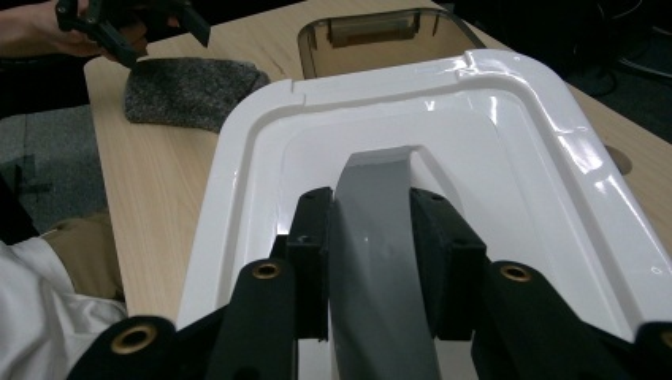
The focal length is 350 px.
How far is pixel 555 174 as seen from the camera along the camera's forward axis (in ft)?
0.43

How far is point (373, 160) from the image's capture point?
0.12m

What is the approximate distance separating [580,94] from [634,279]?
491mm

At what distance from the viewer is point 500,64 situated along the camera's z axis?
17.7 centimetres

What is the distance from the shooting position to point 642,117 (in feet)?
4.85

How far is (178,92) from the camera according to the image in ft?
1.41

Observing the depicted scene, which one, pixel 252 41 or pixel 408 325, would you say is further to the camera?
pixel 252 41

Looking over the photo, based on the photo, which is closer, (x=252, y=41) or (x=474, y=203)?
(x=474, y=203)

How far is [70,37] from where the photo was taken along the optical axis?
376 millimetres

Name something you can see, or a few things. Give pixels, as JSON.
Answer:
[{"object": "grey handle", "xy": [382, 238]}]

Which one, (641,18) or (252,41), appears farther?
(641,18)

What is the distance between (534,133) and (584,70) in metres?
1.99

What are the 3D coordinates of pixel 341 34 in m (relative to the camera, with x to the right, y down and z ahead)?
(0.006, -0.162, 0.356)

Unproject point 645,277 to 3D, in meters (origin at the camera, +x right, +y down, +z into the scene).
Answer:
(0.081, 0.023, 0.089)

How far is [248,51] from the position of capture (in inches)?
21.83

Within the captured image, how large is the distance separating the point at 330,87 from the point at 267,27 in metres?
0.49

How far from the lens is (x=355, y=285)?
0.266ft

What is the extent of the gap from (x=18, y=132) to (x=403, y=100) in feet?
6.12
